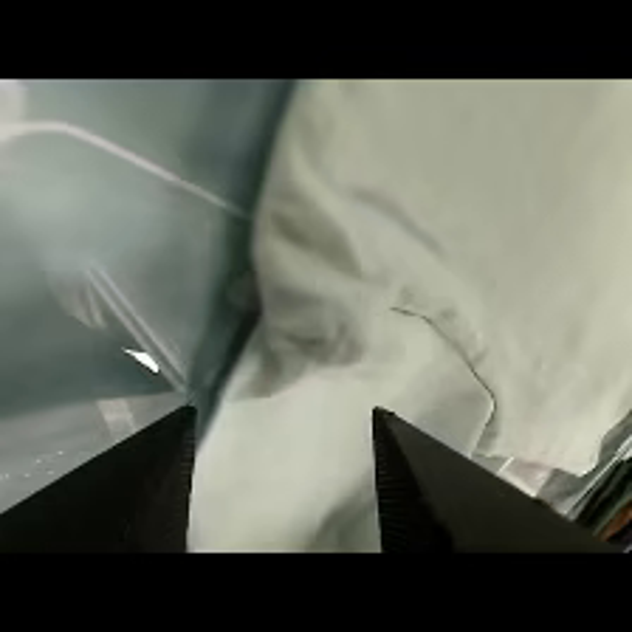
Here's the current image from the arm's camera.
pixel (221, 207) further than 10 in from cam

no

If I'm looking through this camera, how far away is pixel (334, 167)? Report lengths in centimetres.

14.9 cm

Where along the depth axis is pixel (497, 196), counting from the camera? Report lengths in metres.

0.197 m

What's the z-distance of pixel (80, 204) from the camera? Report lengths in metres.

0.118 m

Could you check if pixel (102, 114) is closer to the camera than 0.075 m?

no

